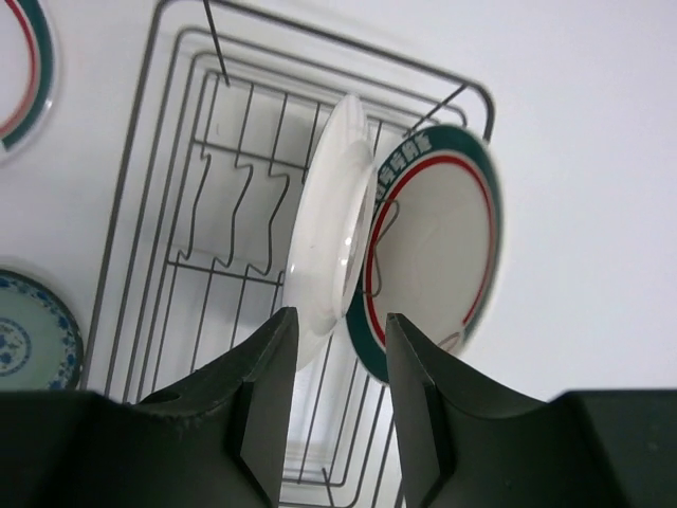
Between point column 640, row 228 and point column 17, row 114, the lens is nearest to point column 17, row 114.
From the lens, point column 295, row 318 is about 139 mm away.
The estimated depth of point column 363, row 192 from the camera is 261 mm.
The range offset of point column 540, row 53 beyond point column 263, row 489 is 348 mm.
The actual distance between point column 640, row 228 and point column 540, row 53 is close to 234 mm.
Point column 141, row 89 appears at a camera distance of 366 mm.
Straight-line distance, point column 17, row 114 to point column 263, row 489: 403 mm.
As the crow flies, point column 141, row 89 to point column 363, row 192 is 245 mm.
